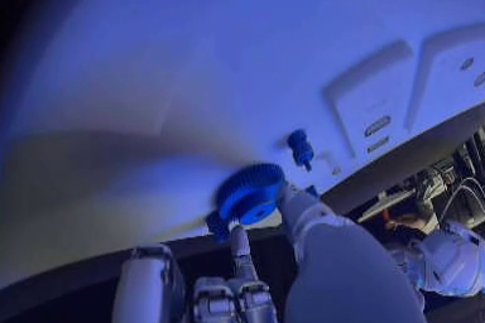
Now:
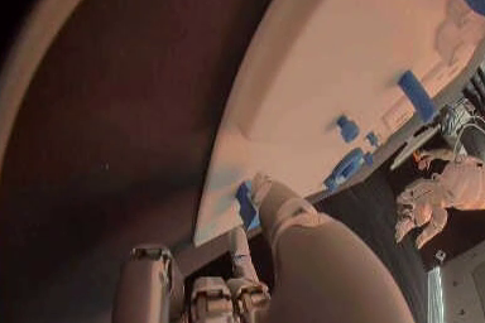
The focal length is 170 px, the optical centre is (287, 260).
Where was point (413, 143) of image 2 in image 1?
[384, 201]
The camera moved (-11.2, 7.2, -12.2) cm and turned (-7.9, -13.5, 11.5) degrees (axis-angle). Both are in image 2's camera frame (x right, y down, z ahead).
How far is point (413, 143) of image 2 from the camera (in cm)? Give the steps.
In image 1: (384, 201)
Lens distortion: too large to triangulate
Depth by eye ~ 113.1 cm
